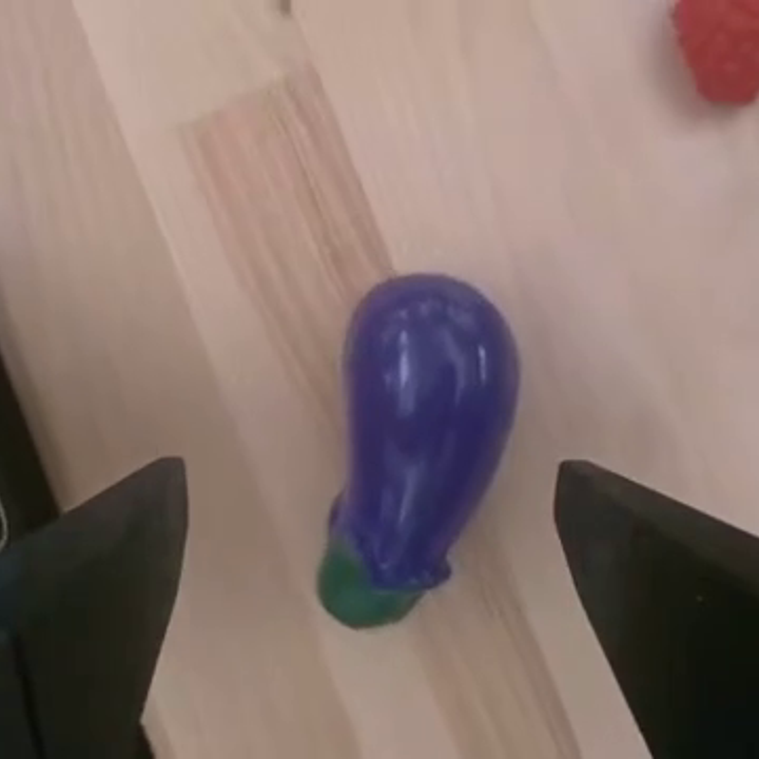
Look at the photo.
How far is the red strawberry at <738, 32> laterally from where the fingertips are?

Roughly 7cm right.

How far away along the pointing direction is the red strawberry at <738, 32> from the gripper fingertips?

Around 5cm to go.

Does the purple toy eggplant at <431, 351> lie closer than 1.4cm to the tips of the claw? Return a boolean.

False

